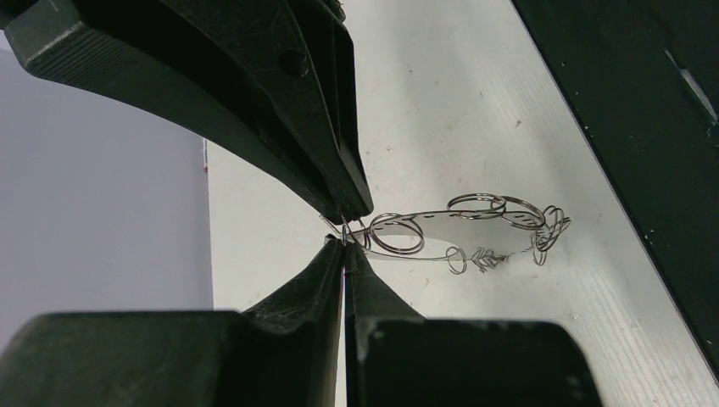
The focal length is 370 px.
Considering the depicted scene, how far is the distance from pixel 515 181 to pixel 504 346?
0.980ft

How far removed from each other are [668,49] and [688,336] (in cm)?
18.0

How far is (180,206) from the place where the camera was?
83.1 cm

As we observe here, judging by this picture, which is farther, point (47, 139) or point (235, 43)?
point (47, 139)

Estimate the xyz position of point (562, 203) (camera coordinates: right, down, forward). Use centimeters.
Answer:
(15.4, -0.3, 27.4)

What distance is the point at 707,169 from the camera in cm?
21.5

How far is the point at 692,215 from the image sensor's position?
0.715ft

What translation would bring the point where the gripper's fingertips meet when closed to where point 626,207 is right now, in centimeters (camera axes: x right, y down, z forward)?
(18.6, -1.7, 9.5)

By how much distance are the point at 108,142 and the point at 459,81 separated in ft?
2.49

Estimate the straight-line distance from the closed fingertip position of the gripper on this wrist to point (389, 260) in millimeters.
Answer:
255

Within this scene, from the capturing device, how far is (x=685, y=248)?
219 millimetres

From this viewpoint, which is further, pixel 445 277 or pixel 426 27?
pixel 426 27

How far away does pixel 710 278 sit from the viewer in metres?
0.21

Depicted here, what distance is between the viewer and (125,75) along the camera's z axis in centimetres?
9.0

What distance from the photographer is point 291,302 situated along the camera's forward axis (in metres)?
0.08

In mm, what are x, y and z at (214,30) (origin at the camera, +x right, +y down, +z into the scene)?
(-35, -43, 88)

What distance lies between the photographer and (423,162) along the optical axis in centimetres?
38.0

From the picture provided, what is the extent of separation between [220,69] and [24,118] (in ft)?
2.74

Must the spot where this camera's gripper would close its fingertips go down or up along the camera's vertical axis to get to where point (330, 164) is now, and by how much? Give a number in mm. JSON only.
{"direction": "up", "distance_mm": 33}

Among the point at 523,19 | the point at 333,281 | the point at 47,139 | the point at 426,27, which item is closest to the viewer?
the point at 333,281

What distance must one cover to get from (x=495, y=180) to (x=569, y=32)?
127 mm

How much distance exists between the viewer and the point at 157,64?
0.09 meters

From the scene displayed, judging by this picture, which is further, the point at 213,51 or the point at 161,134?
the point at 161,134

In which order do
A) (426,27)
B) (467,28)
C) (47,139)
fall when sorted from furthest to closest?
(47,139) > (426,27) > (467,28)

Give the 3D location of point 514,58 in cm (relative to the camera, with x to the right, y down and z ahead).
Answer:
(13.7, -13.1, 31.8)

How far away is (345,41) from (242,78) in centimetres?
5.5

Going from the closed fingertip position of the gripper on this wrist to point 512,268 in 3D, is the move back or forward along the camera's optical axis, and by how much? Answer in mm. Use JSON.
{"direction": "forward", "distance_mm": 147}
